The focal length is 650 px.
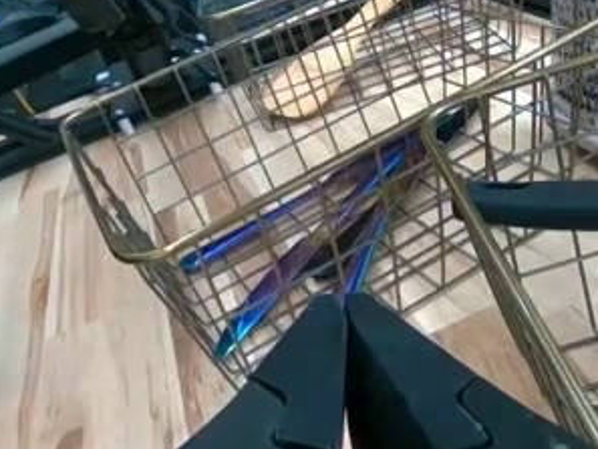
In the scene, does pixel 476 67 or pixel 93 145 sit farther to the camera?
pixel 93 145

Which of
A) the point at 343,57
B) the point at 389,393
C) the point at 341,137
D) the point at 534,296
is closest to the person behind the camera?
the point at 389,393

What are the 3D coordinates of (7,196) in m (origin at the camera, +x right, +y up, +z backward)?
(-0.304, 0.030, -0.668)

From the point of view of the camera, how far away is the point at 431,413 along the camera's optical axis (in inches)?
2.59

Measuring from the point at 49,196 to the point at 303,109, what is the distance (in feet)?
0.865

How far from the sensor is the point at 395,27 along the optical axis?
71.2 centimetres

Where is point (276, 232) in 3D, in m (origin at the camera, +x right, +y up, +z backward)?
(-0.016, -0.005, -0.459)

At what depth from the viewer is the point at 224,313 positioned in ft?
1.226

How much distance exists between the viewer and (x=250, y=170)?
55.1 centimetres

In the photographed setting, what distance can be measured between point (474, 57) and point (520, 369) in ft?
1.212

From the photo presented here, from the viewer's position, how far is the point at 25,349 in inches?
17.18

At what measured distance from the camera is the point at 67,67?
41.50 inches

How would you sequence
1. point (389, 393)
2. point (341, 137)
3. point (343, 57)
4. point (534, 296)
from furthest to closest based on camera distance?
point (343, 57), point (341, 137), point (534, 296), point (389, 393)

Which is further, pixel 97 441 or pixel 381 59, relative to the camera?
pixel 381 59

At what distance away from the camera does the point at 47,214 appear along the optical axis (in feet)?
1.971

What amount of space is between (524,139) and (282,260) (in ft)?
0.629

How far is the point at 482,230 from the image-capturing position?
221 mm

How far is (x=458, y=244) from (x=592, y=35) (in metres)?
0.139

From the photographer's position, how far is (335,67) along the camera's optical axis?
0.634 metres

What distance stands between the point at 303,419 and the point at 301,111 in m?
0.555

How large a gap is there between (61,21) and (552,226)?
989mm

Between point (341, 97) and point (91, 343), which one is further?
point (341, 97)

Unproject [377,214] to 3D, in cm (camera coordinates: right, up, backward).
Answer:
(5.2, 0.7, -43.1)
